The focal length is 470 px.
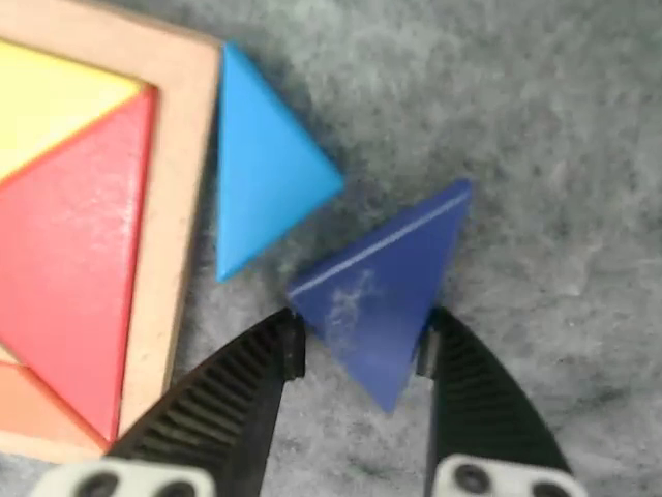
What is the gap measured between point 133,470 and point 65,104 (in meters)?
0.067

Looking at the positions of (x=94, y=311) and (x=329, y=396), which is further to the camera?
(x=329, y=396)

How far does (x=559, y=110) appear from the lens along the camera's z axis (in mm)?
96

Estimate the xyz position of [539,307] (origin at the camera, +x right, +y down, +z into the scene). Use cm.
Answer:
(5.3, 1.6, 11.7)

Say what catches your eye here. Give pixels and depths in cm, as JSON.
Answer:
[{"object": "light blue triangle", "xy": [264, 176], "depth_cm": 9.4}, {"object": "dark blue triangle", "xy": [384, 294], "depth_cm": 10.8}]

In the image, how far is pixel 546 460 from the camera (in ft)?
0.256

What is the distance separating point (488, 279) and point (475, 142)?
0.034 metres

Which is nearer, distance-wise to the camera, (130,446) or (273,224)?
(130,446)

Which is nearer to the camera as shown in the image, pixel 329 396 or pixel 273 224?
pixel 273 224

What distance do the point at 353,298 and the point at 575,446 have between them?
86 mm

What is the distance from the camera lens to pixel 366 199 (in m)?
0.107

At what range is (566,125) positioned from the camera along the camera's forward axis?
9.7 cm

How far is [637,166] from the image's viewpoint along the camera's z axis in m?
0.100

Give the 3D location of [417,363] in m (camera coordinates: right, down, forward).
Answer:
(0.023, 0.030, 0.116)

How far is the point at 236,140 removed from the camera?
0.299 ft

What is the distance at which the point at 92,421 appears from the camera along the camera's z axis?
12.9cm

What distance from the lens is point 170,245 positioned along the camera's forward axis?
0.340ft

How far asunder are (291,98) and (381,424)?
9.6cm
